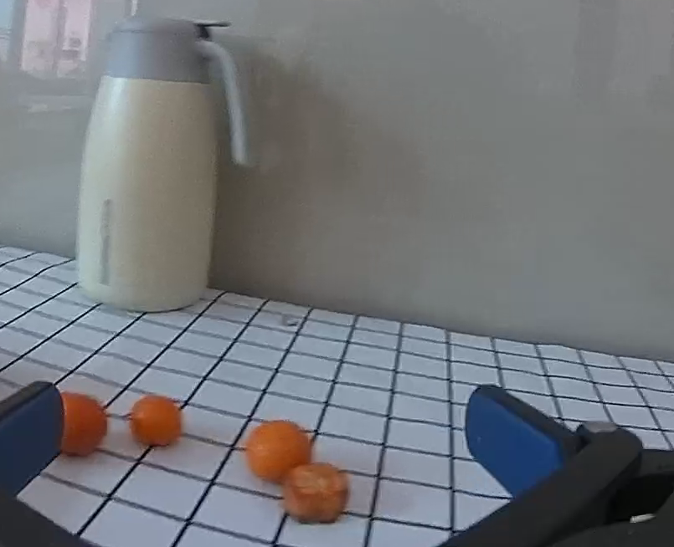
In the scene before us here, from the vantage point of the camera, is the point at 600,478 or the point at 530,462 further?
the point at 530,462

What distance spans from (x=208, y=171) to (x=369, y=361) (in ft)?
0.75

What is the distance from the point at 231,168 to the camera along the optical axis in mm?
646

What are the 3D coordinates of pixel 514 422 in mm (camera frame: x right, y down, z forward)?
(35, 30, 118)

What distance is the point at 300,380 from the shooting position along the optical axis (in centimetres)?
49.5

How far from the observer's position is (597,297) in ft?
2.06

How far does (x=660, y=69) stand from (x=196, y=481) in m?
0.57

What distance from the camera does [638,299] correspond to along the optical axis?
622 millimetres

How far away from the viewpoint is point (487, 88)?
0.59 metres

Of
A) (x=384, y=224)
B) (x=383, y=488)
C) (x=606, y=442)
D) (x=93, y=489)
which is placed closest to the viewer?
(x=606, y=442)

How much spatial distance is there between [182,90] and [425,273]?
0.30m

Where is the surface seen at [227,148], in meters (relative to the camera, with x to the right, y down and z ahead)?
(-0.112, -0.129, 0.628)

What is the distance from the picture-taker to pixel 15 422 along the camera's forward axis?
0.10 meters

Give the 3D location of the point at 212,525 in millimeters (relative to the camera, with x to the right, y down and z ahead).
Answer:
(-64, 137, 314)

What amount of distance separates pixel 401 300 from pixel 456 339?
0.245 ft

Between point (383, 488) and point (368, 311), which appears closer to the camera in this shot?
point (383, 488)

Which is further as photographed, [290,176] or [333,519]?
[290,176]

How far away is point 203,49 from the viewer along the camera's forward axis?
53.2cm

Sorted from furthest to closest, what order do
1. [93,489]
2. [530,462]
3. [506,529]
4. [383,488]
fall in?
[383,488] → [93,489] → [530,462] → [506,529]

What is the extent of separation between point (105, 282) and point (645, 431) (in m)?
0.50

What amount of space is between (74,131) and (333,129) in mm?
302

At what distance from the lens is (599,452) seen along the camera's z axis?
86 mm

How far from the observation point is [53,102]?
25.90 inches
